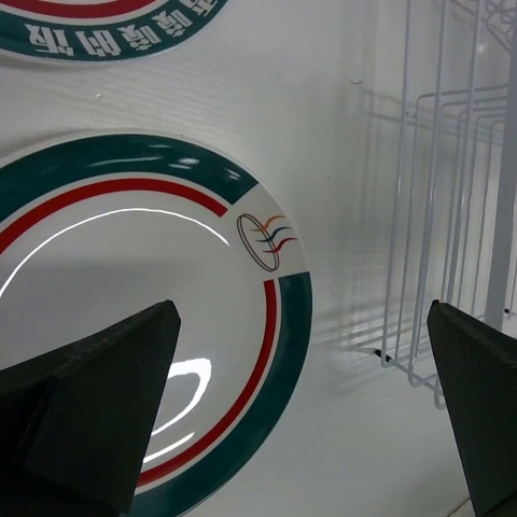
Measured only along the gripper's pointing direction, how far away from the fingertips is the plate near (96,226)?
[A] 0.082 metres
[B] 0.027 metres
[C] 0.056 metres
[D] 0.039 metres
C
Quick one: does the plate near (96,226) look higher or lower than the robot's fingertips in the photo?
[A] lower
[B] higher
B
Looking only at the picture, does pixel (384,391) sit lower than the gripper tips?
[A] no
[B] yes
B
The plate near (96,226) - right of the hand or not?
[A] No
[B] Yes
A
